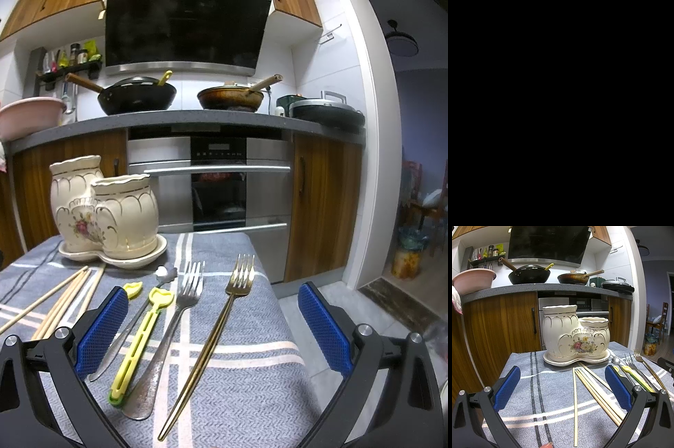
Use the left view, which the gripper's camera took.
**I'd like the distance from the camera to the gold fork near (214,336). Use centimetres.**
15.8 cm from the camera.

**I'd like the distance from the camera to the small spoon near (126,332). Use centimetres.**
15.5 cm from the camera.

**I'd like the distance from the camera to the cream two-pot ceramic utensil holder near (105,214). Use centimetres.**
21.7 cm from the camera.

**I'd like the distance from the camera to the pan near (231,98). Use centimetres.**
80.8 cm from the camera.

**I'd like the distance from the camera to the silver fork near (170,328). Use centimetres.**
16.6 cm from the camera.

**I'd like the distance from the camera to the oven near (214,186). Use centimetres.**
69.8 cm from the camera.

